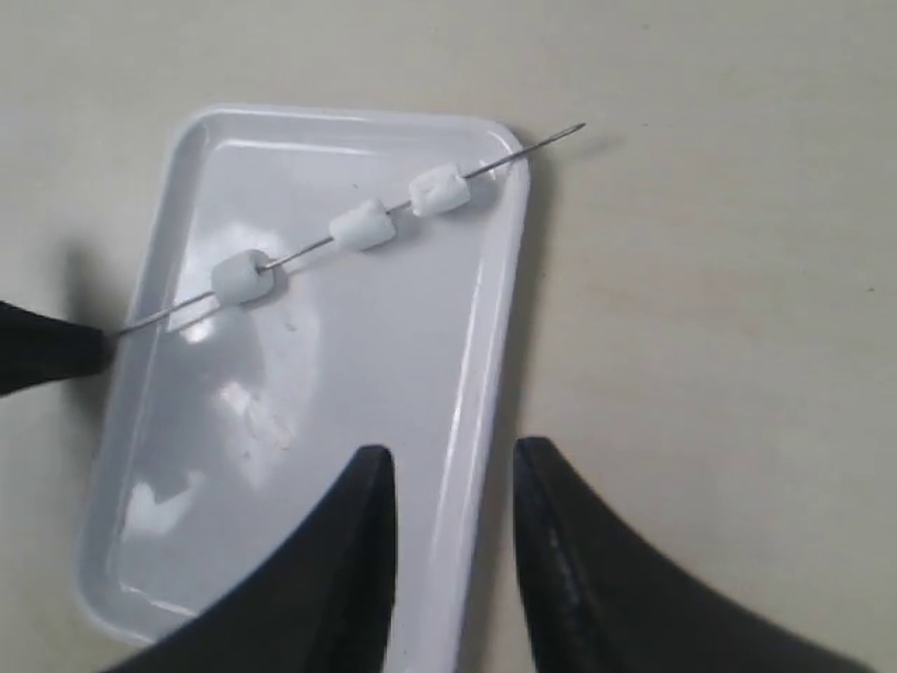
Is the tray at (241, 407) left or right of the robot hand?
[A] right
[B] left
B
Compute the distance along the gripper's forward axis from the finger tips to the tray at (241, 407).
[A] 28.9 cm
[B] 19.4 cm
B
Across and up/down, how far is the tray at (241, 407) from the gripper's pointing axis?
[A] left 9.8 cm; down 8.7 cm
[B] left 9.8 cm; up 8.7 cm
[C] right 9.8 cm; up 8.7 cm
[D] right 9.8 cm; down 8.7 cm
A
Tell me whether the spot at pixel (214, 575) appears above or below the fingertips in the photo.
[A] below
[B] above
A
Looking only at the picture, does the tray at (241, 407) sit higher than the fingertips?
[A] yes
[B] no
A
